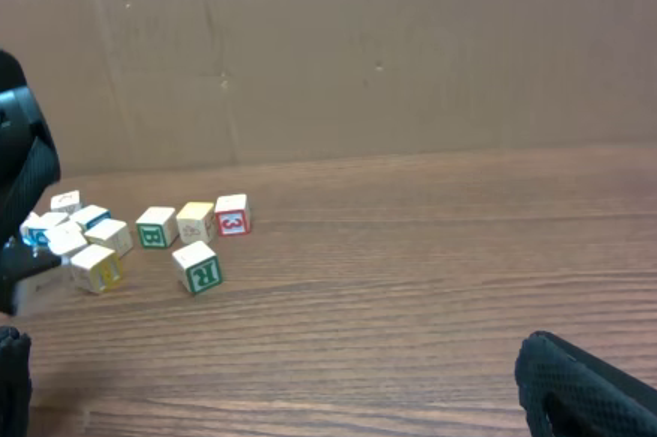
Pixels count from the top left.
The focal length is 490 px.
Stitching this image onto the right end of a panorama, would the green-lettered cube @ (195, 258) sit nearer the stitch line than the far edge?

yes

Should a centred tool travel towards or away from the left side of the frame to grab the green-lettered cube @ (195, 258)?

towards

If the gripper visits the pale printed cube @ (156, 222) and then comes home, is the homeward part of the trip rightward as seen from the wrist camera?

yes

